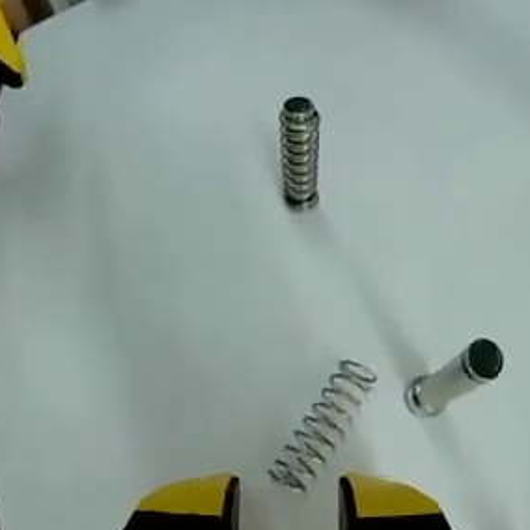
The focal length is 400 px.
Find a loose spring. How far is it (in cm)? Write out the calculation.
Position in the image: (318, 422)
Edges: (305, 414), (344, 440)
Apparent size = √((344 - 305)² + (440 - 414)²) = 47 px
Real size ≈ 1.8 cm
Depth = focal length · real size / apparent size = 400 · 1.8 / 47 = 15.3 cm
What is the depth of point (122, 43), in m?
0.27
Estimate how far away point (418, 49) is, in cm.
23.7
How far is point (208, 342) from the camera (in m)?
0.16
